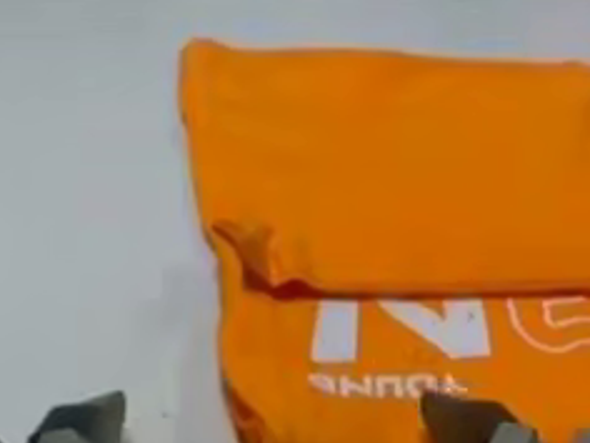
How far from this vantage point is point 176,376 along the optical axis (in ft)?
0.819

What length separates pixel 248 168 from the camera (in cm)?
35.5

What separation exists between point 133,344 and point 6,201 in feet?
0.326

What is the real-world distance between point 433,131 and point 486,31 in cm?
18.1

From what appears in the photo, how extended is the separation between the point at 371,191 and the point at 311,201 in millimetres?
29

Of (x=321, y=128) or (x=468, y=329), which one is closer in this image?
(x=468, y=329)

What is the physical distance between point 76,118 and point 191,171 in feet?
0.238

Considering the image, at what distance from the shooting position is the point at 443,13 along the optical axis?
22.76 inches

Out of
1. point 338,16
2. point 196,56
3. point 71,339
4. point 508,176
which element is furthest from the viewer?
point 338,16

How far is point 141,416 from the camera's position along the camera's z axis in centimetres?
23.4

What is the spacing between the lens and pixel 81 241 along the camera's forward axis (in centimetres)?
30.2

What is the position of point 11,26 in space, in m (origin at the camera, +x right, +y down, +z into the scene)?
(-0.168, -0.115, 0.475)

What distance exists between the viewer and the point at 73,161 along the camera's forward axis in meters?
0.352

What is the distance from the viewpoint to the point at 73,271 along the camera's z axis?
0.942 ft

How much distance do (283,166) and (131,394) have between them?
0.148m

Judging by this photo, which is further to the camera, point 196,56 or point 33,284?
point 196,56

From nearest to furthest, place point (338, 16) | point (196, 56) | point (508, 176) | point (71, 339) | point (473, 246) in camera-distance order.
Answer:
1. point (71, 339)
2. point (473, 246)
3. point (508, 176)
4. point (196, 56)
5. point (338, 16)

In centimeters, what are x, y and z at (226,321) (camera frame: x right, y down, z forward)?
(-2.3, 3.3, 26.8)

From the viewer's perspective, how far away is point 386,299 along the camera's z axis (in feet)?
0.961

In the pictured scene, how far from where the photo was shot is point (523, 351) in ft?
0.911

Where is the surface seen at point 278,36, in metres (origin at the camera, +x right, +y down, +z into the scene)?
(-0.011, -0.114, 0.506)

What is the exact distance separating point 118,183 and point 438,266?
0.135 meters

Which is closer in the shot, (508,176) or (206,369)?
(206,369)
